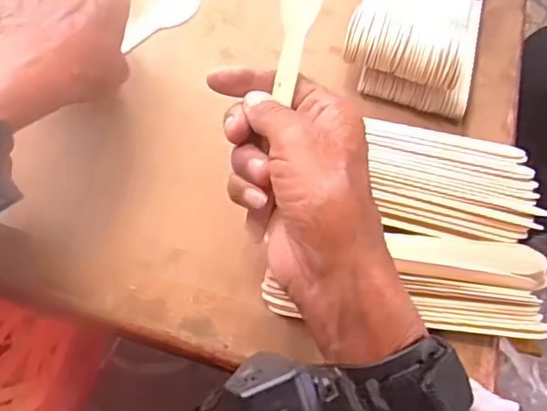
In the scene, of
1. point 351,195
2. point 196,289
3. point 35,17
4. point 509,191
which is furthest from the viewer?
point 509,191

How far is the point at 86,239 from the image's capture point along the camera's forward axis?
0.364 meters

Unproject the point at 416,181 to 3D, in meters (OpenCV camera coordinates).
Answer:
(0.097, -0.017, 0.423)

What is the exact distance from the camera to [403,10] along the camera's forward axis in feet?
1.400

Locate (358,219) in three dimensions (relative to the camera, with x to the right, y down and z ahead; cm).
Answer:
(3.4, 0.6, 25.1)

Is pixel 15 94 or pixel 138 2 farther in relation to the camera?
pixel 138 2

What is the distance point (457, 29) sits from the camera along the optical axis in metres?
0.427

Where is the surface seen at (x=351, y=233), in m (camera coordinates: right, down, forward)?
(0.031, 0.011, 0.248)

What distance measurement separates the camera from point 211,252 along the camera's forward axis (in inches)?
14.68

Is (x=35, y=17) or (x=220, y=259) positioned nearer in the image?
(x=35, y=17)

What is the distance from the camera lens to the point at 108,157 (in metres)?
0.390

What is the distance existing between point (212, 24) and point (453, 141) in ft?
0.633

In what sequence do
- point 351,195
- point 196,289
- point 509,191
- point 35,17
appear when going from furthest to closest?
point 509,191 → point 196,289 → point 35,17 → point 351,195

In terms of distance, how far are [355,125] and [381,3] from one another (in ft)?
0.568

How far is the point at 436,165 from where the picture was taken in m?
0.425

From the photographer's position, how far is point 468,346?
0.360 m

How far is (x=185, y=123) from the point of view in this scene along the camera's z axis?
41.1 cm

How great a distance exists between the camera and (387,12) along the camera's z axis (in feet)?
1.393

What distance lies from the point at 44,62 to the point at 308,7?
135mm

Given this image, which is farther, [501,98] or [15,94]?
[501,98]

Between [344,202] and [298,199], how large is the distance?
0.064 feet

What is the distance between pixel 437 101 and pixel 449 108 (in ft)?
0.033

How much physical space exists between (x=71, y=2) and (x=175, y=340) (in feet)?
0.646
